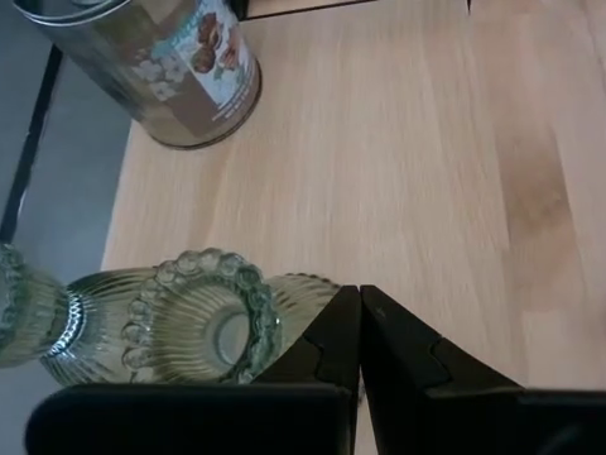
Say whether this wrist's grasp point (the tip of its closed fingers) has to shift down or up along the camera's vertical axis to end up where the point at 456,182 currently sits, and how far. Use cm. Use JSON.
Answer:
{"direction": "up", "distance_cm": 4.1}

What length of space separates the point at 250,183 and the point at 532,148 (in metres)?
0.254

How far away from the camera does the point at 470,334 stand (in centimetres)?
16.4

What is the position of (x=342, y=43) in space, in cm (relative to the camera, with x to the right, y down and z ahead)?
(2.3, -10.4, 23.0)

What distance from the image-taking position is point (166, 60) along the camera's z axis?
0.564 ft

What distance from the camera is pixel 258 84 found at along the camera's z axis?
23.0 cm

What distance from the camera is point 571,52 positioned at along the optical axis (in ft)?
1.168

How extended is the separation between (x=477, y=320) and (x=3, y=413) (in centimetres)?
160.0

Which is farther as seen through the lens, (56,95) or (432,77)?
(56,95)

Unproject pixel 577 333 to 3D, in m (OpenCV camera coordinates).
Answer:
(0.195, 0.075, 0.279)

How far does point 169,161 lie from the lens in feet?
0.751

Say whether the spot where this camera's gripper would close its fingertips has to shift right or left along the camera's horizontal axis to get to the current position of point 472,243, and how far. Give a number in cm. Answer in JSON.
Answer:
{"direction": "right", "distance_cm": 6.0}

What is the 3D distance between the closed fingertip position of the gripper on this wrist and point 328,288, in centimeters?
7.2

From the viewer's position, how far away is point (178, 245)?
20.9 centimetres

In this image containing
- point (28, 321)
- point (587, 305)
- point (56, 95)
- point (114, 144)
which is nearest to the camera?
point (28, 321)

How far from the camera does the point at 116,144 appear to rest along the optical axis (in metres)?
1.582

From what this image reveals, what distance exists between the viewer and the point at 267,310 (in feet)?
0.329

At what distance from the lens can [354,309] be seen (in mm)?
88

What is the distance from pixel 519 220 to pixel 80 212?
1.539m

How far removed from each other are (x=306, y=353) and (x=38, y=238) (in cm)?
173.3

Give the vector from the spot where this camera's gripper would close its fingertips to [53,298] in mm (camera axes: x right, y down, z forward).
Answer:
(-92, 2, 21)

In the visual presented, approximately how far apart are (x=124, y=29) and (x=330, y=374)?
15.3 cm

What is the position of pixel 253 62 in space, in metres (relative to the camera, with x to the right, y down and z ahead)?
(-0.027, -0.089, 0.223)

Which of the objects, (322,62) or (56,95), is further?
(56,95)

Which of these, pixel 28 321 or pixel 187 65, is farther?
pixel 187 65

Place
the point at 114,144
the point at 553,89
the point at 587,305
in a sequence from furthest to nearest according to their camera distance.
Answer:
the point at 114,144 → the point at 553,89 → the point at 587,305
